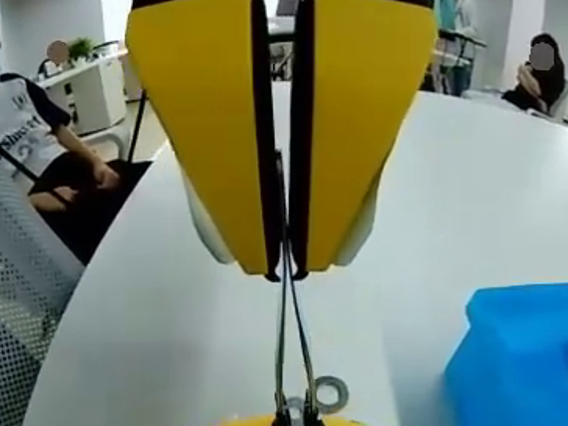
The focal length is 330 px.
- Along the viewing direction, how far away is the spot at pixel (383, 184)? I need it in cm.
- 29.4 cm.
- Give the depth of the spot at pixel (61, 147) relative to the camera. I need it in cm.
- 74.1 cm.
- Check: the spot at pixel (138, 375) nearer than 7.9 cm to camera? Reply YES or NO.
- NO.
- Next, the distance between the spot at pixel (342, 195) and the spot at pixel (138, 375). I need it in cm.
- 14.9 cm.
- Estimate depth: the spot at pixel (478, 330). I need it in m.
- 0.105 m.
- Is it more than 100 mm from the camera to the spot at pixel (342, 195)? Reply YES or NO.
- NO.
